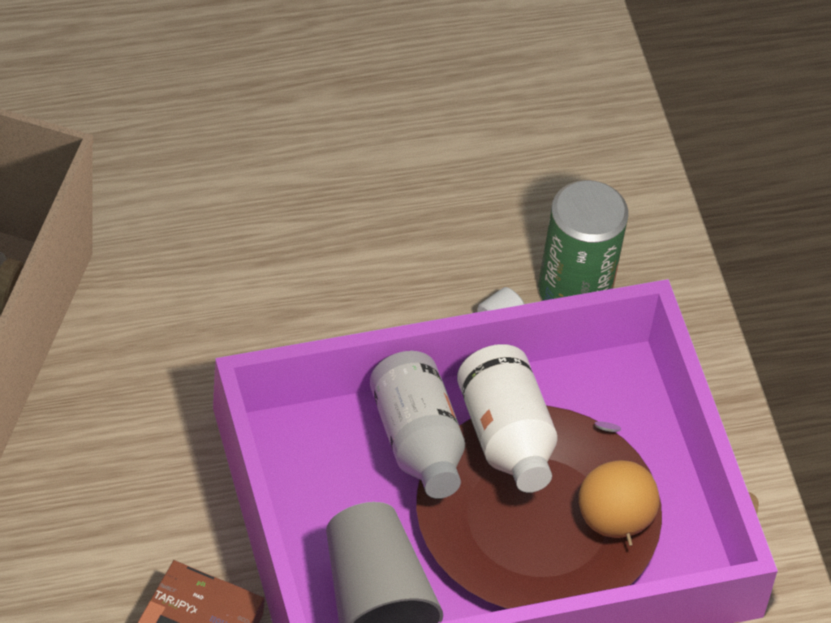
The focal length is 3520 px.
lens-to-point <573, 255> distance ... 9.9 ft
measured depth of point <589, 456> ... 9.8 ft
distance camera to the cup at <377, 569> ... 9.3 ft
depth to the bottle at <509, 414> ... 9.6 ft
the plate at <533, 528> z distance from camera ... 9.7 ft
